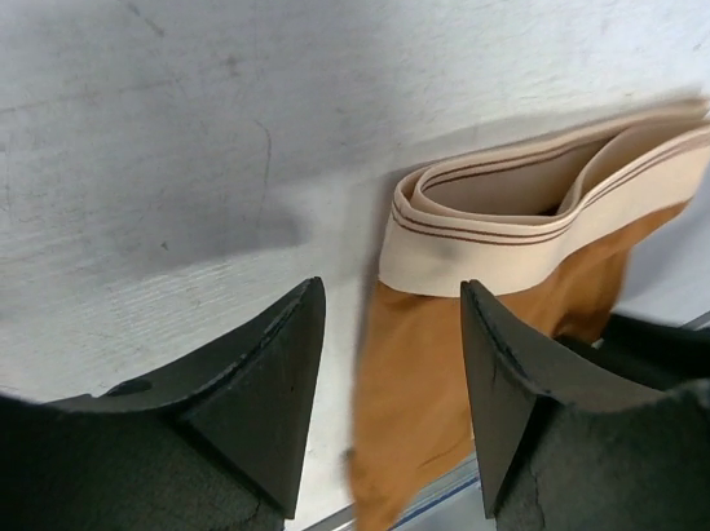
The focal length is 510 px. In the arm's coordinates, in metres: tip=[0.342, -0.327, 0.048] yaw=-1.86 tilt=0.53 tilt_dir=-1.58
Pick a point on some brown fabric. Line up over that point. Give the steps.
Brown fabric: at (411, 416)
Where the gripper would land: (352, 227)
Gap right in the image ~ 0.015 m
Gap up in the image ~ -0.125 m
Image right, in the arm's axes = (cos(yaw), sin(yaw)) = (cos(-1.86), sin(-1.86)) = (-0.285, -0.958)
Image up, in the arm's axes = (-sin(yaw), cos(yaw)) = (0.958, -0.285)
Move = gap right * image right + gap up * image up = 0.015 * (-0.285, -0.958) + (-0.125) * (0.958, -0.285) = (-0.124, 0.021) m
New position = tip + move = (0.342, -0.327) + (-0.124, 0.021) = (0.218, -0.306) m
Length of the move = sqrt((-0.124)**2 + 0.021**2) = 0.126 m
Lined up to begin with (within 0.02 m)? 0.126 >= 0.02, so no
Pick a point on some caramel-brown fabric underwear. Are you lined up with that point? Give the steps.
Caramel-brown fabric underwear: at (592, 172)
Where the gripper would land: (352, 227)
Gap right in the image ~ 0.095 m
Gap up in the image ~ -0.003 m
Image right, in the arm's axes = (cos(yaw), sin(yaw)) = (cos(-1.86), sin(-1.86)) = (-0.285, -0.958)
Image up, in the arm's axes = (-sin(yaw), cos(yaw)) = (0.958, -0.285)
Move = gap right * image right + gap up * image up = 0.095 * (-0.285, -0.958) + (-0.003) * (0.958, -0.285) = (-0.030, -0.090) m
New position = tip + move = (0.342, -0.327) + (-0.030, -0.090) = (0.312, -0.417) m
Length of the move = sqrt((-0.030)**2 + (-0.090)**2) = 0.095 m
Lined up (within 0.02 m)? 0.095 >= 0.02, so no
